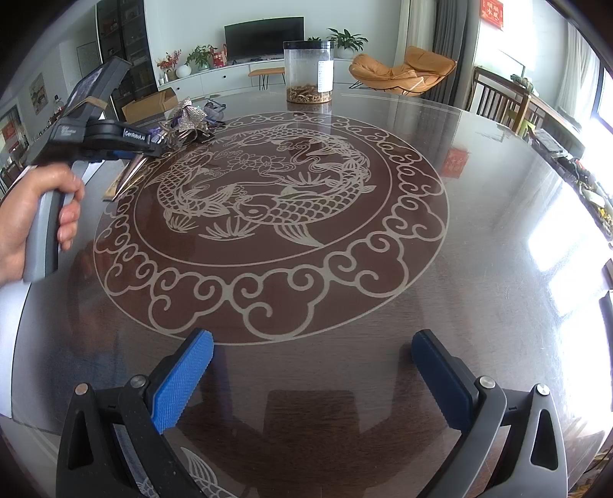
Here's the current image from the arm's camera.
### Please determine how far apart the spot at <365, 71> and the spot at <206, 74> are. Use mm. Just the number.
1810

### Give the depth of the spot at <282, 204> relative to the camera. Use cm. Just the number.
17.5

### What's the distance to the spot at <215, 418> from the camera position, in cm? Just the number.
9.1

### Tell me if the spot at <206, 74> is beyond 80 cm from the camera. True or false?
true

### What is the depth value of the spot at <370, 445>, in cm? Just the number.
8.4

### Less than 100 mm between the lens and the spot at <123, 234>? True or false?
false

